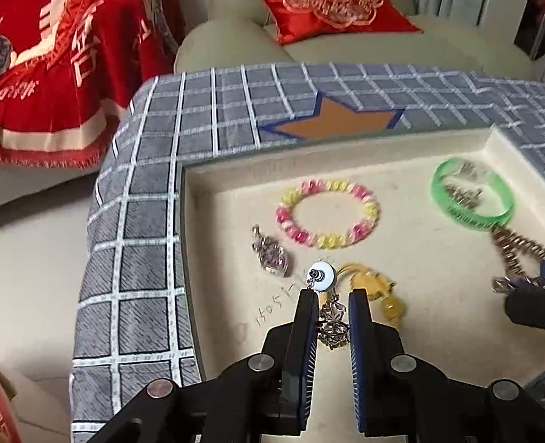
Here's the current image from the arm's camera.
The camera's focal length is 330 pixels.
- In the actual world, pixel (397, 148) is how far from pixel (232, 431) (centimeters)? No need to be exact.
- 25 centimeters
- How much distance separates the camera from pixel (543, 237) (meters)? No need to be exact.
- 0.21 meters
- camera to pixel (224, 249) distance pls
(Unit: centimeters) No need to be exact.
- 22 centimeters
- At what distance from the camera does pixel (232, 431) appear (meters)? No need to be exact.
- 0.06 meters
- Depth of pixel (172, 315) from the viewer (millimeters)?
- 194 millimeters
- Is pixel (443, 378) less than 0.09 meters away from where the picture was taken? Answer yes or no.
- Yes
